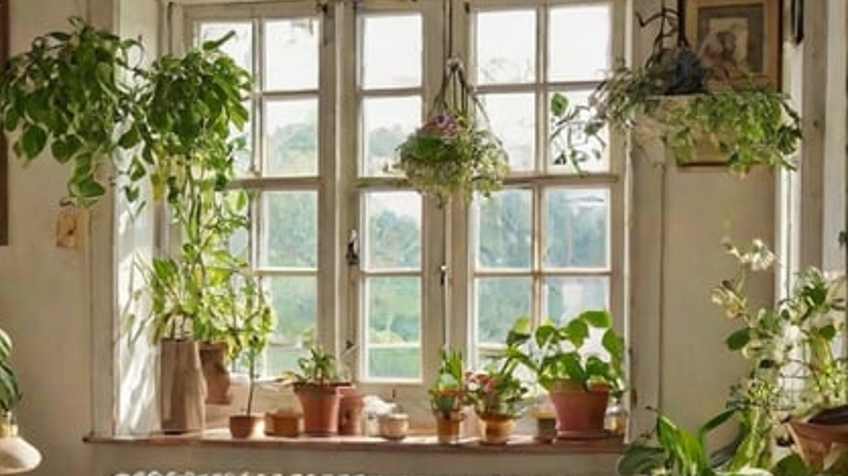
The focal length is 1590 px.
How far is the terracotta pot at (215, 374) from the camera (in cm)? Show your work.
Endpoints: (211, 342), (220, 406)
Actual size ~ 19.7 cm
Size in the image = sqrt((220 - 211)**2 + (406 - 342)**2) = 65 px
Depth = focal length * actual size / size in the image = 1590 * 19.7 / 65 = 481.9 cm
